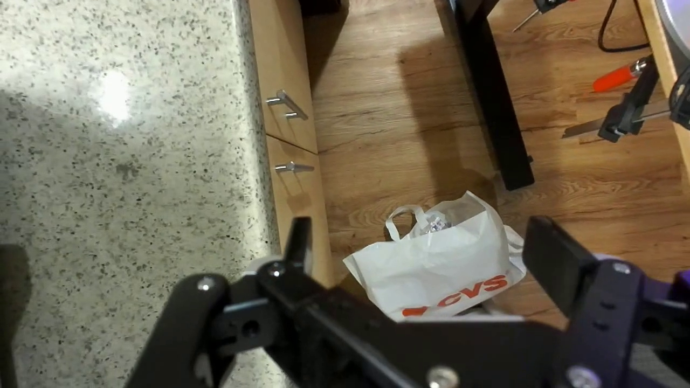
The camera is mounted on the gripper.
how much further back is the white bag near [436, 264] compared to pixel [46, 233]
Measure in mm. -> Approx. 537 mm.
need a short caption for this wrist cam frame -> A robot gripper's view down past a speckled countertop to a CVS bag on the floor.
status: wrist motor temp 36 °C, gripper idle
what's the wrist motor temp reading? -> The wrist motor temp is 36 °C.
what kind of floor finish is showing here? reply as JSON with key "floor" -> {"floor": "wood-look planks"}
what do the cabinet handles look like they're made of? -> The cabinet handles look like they're made of silver-coloured metal.
